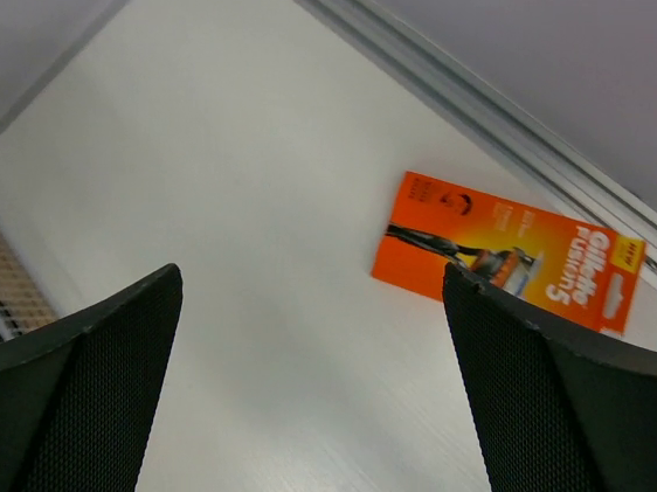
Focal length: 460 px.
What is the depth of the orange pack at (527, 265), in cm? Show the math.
Real span ≈ 19.3 cm
Edges: (390, 225), (631, 295)
Apparent span = sqrt((631 - 390)^2 + (295 - 225)^2) = 251 px
Depth = focal length * real span / apparent span = 460 * 19.3 / 251 = 35.4 cm
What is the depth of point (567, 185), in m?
0.40
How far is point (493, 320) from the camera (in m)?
0.11
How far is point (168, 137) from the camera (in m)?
0.49
